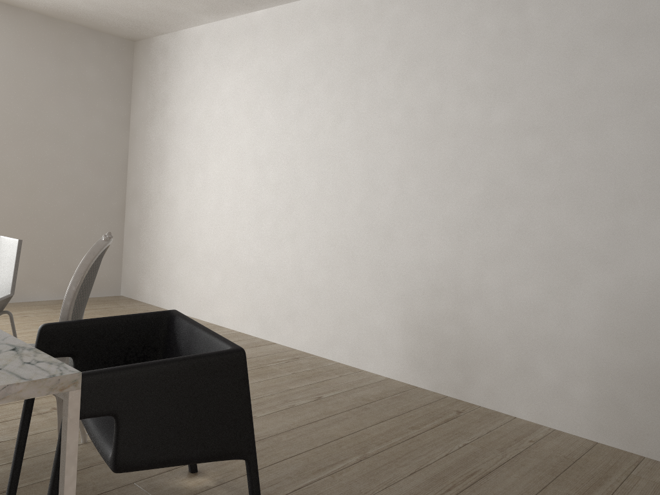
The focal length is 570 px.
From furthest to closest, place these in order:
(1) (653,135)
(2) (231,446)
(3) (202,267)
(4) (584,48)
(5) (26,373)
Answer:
(3) (202,267) > (4) (584,48) > (1) (653,135) > (2) (231,446) > (5) (26,373)

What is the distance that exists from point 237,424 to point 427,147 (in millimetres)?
2161

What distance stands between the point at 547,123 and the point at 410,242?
976 millimetres

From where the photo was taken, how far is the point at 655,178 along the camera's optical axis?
2.48 meters

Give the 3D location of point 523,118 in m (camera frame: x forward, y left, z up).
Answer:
(2.87, -0.97, 0.65)

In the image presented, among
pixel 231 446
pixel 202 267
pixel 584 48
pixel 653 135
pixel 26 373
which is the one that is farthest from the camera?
pixel 202 267

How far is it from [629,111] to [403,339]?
5.44ft

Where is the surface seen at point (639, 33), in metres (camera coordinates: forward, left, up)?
(2.52, -1.37, 0.94)

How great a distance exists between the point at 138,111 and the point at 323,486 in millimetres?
4230

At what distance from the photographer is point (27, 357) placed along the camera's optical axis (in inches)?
51.4

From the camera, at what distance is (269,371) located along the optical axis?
3343 millimetres

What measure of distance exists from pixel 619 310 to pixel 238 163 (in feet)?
9.19

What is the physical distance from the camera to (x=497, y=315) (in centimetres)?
296

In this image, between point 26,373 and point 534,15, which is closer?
point 26,373

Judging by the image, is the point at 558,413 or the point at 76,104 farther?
the point at 76,104

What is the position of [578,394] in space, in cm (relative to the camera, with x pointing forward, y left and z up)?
(269, -117, -69)

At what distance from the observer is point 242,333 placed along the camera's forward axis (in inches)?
168

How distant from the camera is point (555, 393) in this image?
2763 millimetres

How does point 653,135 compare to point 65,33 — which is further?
point 65,33

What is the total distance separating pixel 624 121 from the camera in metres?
2.56

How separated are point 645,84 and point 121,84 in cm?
435

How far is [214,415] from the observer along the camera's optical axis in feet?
4.82

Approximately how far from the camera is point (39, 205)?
4.81m
